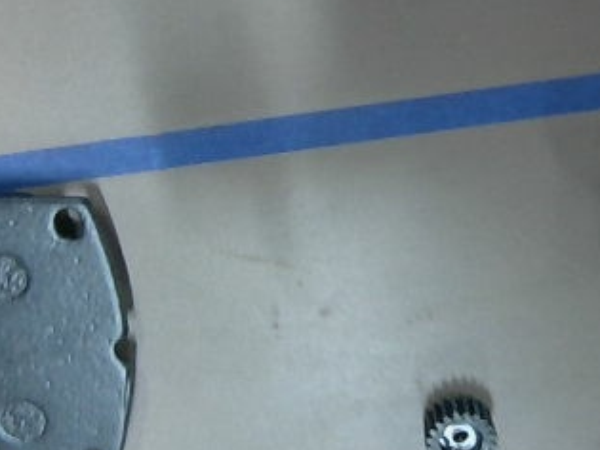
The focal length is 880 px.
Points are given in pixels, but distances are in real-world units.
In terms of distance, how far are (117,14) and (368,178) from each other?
78 mm

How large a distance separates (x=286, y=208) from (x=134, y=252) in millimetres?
45

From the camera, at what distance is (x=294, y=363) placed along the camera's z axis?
10.48 inches

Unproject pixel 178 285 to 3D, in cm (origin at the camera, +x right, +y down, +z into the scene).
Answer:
(-3.5, 1.7, 25.9)

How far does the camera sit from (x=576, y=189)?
244 millimetres

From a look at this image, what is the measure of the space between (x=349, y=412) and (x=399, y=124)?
91mm

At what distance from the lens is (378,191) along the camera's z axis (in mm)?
247

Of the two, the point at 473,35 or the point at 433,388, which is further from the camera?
the point at 433,388

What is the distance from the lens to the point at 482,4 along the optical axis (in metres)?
0.228

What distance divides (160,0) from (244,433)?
0.428ft

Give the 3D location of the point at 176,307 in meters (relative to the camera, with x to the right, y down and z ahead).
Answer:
(-0.036, 0.024, 0.261)

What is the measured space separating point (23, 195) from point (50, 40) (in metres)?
0.041

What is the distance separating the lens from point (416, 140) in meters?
0.241

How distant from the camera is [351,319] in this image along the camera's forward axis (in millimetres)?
261

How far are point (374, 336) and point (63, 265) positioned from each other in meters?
0.090

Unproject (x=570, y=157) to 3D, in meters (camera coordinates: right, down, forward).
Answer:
(0.075, -0.019, 0.241)

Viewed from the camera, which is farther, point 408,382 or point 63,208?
point 408,382

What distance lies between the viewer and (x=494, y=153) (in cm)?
24.2

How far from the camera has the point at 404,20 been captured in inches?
9.08

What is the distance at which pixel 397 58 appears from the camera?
0.234m

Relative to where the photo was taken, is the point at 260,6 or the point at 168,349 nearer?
the point at 260,6
